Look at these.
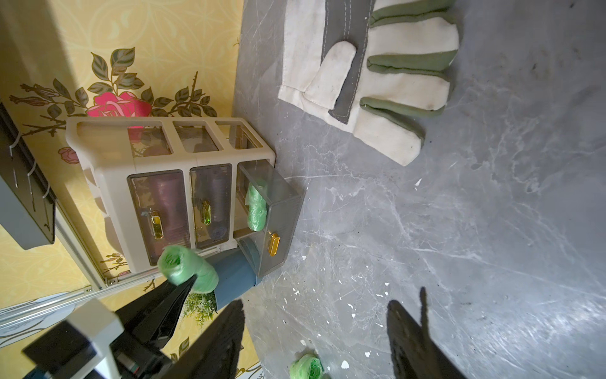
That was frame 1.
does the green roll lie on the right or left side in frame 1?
Left

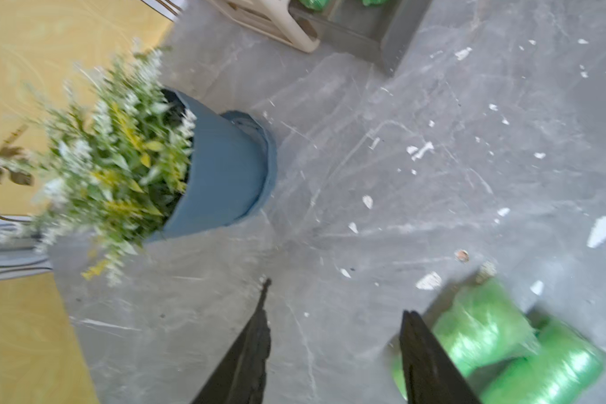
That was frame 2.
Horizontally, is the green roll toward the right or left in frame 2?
Right

